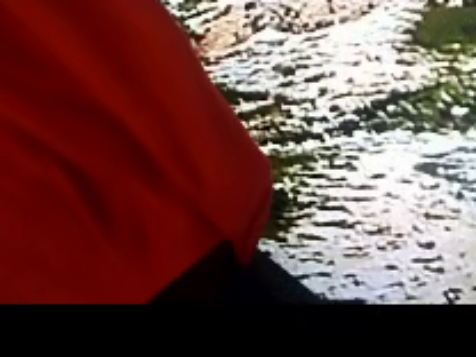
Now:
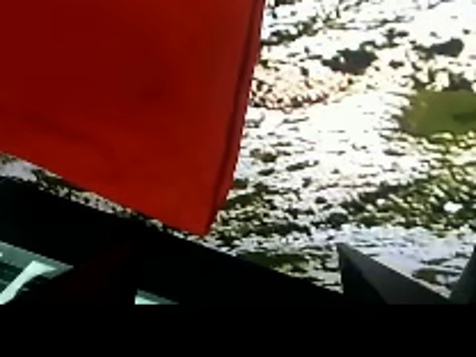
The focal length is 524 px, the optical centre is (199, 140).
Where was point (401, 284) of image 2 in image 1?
on the gripper
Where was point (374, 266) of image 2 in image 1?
on the gripper
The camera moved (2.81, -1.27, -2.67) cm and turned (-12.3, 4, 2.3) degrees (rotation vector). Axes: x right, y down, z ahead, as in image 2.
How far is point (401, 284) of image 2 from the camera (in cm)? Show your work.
In image 1: it moves with the camera, so can't triangulate
Depth ≈ 12.9 cm
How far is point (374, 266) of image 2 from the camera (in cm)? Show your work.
In image 1: it moves with the camera, so can't triangulate
Depth ≈ 14.1 cm
